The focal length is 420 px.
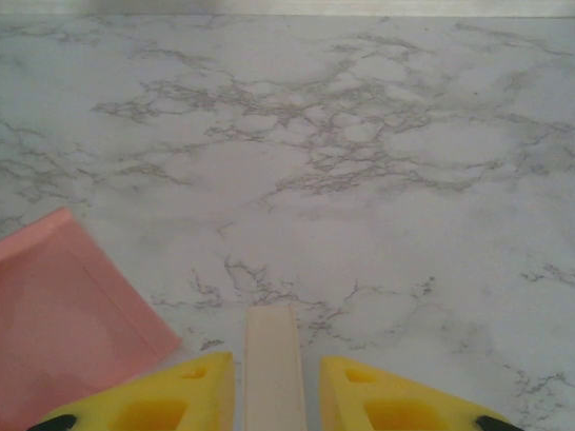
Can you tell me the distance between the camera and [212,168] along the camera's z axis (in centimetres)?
34.7

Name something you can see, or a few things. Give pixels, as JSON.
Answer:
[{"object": "pale flat stick", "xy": [275, 327]}]

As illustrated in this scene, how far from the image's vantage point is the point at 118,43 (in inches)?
17.69

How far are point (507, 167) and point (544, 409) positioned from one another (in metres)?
0.194

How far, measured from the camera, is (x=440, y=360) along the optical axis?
0.260 meters

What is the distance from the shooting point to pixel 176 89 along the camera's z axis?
16.00 inches

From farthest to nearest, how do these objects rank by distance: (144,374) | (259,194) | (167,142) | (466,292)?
(167,142), (259,194), (466,292), (144,374)

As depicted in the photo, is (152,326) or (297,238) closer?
(152,326)

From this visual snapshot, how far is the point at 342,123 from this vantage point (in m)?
0.382

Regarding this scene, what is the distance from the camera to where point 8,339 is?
0.258 meters

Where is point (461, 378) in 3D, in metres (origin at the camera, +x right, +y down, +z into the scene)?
(0.106, 0.099, 0.255)

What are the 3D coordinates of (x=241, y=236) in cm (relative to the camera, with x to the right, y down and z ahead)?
(-3.4, 1.6, 30.9)

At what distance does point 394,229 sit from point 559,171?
0.161 m

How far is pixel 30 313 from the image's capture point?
0.268m

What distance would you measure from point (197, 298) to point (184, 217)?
2.73 inches

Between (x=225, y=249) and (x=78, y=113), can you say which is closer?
(x=225, y=249)

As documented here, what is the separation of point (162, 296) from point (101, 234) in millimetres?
74

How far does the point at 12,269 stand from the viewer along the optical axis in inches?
11.19
